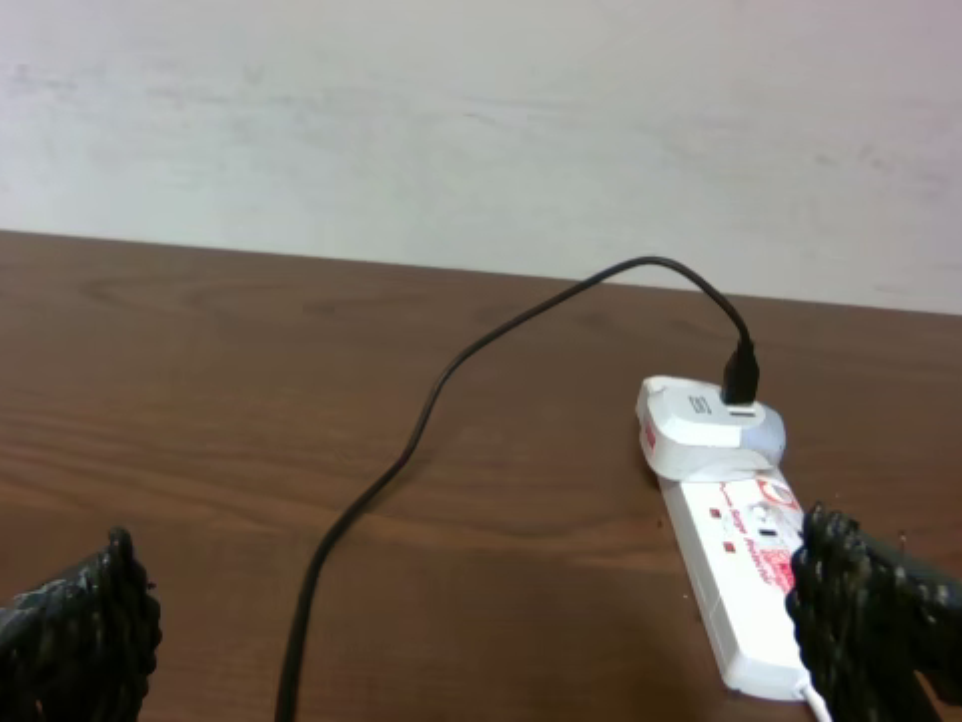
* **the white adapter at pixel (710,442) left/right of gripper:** Right
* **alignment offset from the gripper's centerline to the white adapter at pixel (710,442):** Right: 0.13 m / down: 0.10 m
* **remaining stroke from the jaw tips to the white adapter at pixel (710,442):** 0.21 m
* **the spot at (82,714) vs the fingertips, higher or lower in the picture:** Lower
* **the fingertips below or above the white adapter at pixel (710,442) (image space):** Below
